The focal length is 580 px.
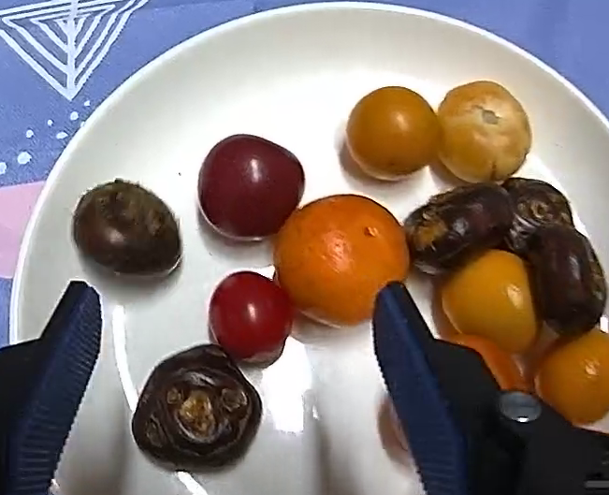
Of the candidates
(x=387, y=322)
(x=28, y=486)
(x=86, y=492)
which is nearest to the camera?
(x=28, y=486)

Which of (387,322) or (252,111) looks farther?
(252,111)

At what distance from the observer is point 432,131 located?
216 millimetres

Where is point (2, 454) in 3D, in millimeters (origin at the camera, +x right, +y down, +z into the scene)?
(-41, 31, 70)

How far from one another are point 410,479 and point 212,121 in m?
0.163

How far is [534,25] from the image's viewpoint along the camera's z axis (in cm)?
28.4

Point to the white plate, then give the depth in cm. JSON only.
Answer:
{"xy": [149, 117], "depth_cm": 22.0}

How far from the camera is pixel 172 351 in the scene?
207 millimetres

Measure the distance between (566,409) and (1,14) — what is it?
1.094 ft

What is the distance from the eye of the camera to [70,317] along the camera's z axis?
4.05 inches

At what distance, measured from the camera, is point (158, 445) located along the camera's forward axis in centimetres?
17.7

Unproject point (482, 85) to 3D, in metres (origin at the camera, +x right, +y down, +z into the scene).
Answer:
(0.074, -0.063, 0.221)

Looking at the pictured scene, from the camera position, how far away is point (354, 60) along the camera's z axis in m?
0.244

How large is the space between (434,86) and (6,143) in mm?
201

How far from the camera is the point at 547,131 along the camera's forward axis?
23.6 cm

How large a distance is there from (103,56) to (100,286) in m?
0.126

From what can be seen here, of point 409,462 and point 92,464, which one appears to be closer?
point 92,464

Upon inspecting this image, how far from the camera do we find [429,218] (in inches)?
7.68

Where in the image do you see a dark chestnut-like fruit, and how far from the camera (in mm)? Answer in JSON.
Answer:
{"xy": [197, 421], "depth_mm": 178}
